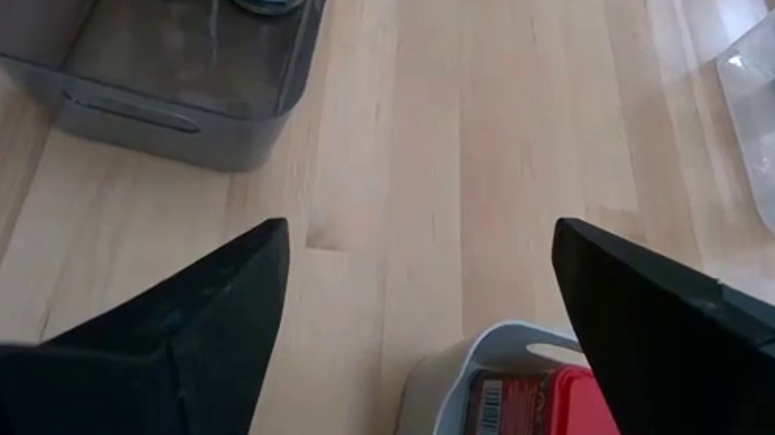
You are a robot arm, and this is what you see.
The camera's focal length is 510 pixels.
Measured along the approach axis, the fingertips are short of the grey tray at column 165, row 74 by 203 millimetres.
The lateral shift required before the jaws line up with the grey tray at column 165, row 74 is 135 millimetres to the left.
